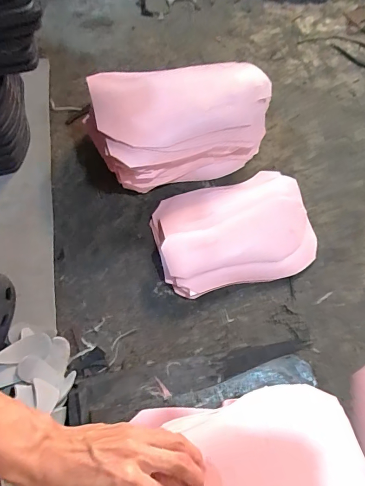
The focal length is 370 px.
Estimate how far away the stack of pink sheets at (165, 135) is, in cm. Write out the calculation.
Edge pixels: (83, 122), (269, 107)
True size ≈ 33.7 cm
Size in the image = √((269 − 83)² + (122 − 107)²) = 187 px
Distance from the camera = focal length × true size ÷ size in the image = 370 × 33.7 ÷ 187 = 66.7 cm
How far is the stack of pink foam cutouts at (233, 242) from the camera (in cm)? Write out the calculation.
Edge pixels: (159, 255), (307, 215)
True size ≈ 25.6 cm
Size in the image = √((307 − 159)² + (255 − 215)²) = 153 px
Distance from the camera = focal length × true size ÷ size in the image = 370 × 25.6 ÷ 153 = 61.9 cm
